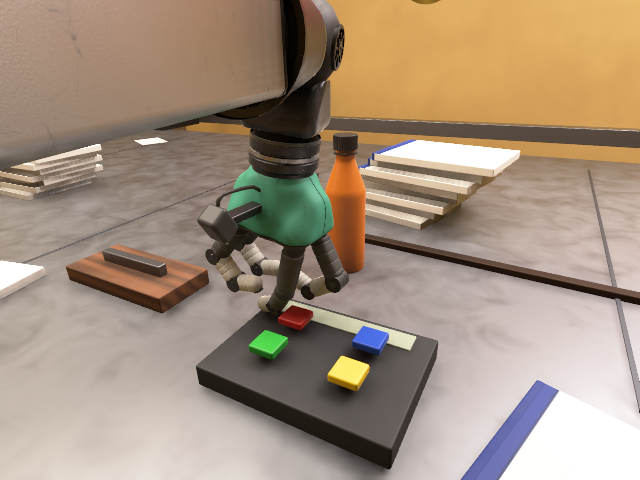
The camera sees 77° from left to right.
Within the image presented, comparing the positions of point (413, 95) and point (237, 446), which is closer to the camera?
point (237, 446)

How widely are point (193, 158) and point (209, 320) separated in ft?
2.913

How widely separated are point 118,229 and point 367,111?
220.0 cm

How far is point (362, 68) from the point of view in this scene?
8.368 feet

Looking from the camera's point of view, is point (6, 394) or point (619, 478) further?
point (6, 394)

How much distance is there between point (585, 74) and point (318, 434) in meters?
2.391

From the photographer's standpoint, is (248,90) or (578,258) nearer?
(248,90)

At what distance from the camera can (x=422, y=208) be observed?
0.674 metres

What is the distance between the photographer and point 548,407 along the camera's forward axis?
0.312 m

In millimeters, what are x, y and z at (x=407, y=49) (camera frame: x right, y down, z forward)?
(518, -1128, 2382)

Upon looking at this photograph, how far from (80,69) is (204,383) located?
315mm

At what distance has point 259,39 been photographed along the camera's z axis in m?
0.175

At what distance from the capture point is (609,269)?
52.9cm

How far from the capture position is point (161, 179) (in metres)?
1.015

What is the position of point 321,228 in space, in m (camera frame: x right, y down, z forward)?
(0.001, -0.010, 0.341)

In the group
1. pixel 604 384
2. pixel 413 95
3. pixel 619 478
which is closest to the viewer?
pixel 619 478

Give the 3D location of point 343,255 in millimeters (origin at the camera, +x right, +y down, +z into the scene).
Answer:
(31, 20, 527)

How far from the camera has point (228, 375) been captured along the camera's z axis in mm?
339

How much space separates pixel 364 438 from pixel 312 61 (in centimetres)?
25.1

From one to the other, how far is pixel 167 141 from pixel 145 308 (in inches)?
46.76

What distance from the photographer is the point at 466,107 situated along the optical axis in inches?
92.31

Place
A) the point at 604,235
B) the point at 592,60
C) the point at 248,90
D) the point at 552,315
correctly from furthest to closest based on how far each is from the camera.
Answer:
1. the point at 592,60
2. the point at 604,235
3. the point at 552,315
4. the point at 248,90

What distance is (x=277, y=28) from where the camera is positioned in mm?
193
